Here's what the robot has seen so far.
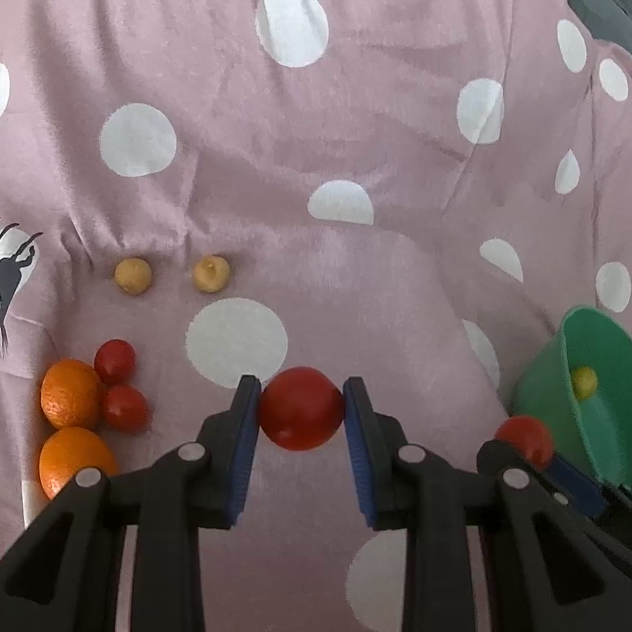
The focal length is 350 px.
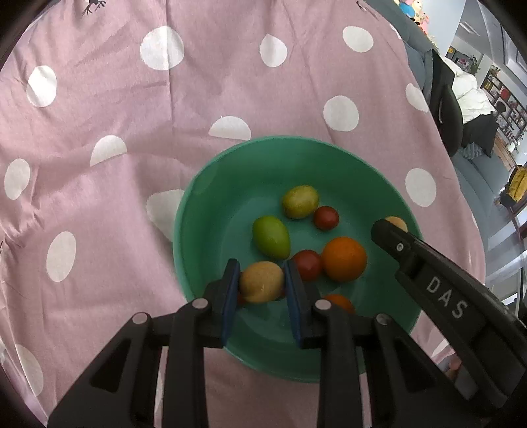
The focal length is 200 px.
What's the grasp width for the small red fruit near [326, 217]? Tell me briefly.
About 1.1 in across.
